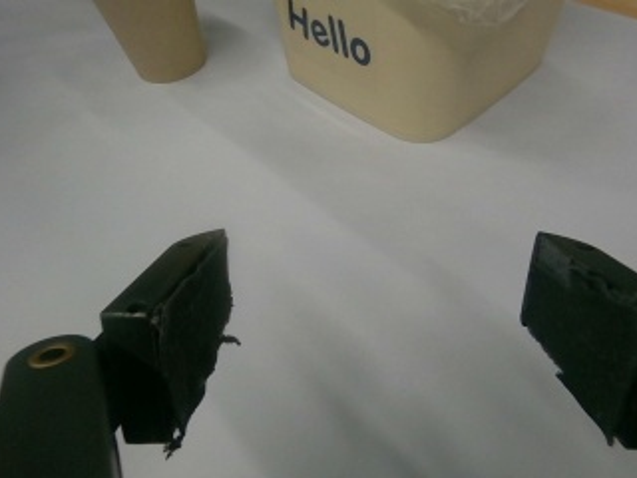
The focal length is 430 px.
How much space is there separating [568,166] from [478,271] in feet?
0.298

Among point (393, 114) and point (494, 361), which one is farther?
point (393, 114)

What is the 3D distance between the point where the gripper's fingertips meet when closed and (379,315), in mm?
85

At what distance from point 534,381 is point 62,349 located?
164 mm

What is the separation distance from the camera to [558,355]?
8.3 cm

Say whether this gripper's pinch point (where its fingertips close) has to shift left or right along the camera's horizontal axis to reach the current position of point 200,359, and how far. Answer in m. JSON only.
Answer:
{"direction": "left", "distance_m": 0.034}

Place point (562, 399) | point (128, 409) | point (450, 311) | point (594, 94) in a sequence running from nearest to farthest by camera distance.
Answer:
1. point (128, 409)
2. point (562, 399)
3. point (450, 311)
4. point (594, 94)

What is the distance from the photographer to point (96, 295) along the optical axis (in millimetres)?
214

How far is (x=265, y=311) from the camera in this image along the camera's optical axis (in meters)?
0.198

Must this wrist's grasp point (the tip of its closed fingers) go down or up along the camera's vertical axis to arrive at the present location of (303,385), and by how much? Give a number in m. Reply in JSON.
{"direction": "down", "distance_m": 0.053}

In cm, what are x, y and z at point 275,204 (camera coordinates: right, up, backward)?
(-2.3, 1.9, -23.8)

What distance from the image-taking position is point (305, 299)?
20.0 centimetres

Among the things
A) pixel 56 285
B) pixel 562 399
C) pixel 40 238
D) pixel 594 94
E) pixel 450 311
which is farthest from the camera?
pixel 594 94

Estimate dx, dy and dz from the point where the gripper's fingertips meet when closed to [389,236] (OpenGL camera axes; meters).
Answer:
(0.023, 0.008, -0.105)

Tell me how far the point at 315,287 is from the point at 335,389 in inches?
1.91

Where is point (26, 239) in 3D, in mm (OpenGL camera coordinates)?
(-160, -1, -241)

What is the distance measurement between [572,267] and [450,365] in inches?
4.21

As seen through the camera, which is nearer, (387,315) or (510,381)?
(510,381)

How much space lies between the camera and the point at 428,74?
0.217 m

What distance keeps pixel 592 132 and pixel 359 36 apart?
14.8cm

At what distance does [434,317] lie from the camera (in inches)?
7.38

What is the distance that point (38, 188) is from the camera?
26.7 centimetres

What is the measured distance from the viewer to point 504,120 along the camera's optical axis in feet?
0.859

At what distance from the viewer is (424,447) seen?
0.514 ft

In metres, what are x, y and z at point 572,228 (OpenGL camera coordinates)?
(0.125, 0.005, -0.208)

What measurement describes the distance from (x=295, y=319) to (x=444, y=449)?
0.079 metres
